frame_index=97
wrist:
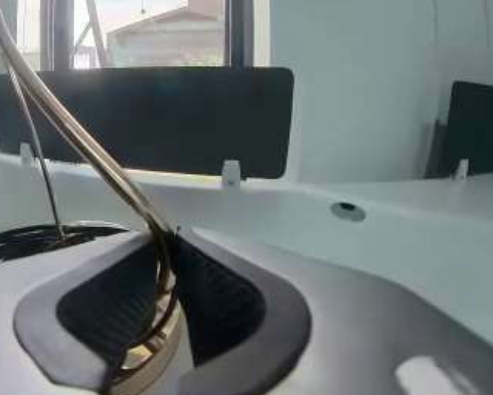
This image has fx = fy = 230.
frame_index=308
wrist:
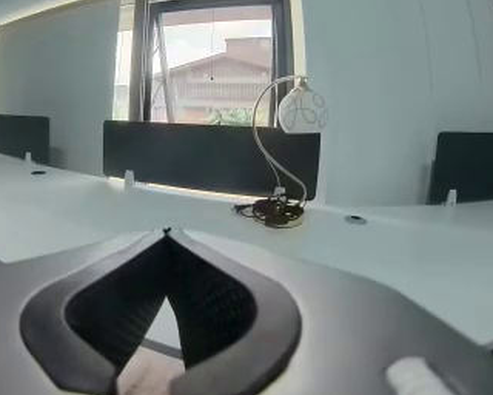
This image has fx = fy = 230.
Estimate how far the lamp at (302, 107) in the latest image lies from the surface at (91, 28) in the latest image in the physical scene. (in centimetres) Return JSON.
{"value_cm": 111.5}
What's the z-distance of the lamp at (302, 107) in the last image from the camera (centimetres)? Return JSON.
{"value_cm": 56.0}
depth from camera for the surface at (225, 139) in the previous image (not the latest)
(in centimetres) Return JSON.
{"value_cm": 47.1}
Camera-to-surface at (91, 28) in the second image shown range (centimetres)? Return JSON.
{"value_cm": 78.2}
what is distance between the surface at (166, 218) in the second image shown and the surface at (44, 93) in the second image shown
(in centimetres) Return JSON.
{"value_cm": 112.1}
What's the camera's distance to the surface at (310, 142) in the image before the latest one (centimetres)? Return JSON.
{"value_cm": 55.6}
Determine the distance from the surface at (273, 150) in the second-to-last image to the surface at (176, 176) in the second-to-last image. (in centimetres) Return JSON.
{"value_cm": 22.6}
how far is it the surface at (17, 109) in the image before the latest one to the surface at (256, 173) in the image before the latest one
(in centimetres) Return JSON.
{"value_cm": 62.3}
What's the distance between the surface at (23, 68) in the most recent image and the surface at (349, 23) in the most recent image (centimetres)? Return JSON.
{"value_cm": 177.0}
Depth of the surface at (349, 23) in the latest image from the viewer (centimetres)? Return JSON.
{"value_cm": 68.6}
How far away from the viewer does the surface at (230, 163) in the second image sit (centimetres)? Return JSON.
{"value_cm": 77.6}
